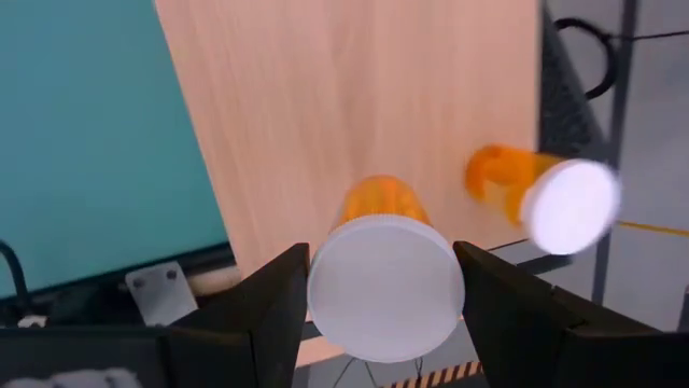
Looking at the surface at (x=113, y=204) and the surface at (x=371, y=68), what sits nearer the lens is the surface at (x=371, y=68).
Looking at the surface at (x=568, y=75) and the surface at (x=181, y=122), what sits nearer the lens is the surface at (x=181, y=122).
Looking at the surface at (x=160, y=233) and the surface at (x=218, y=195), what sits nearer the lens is the surface at (x=218, y=195).
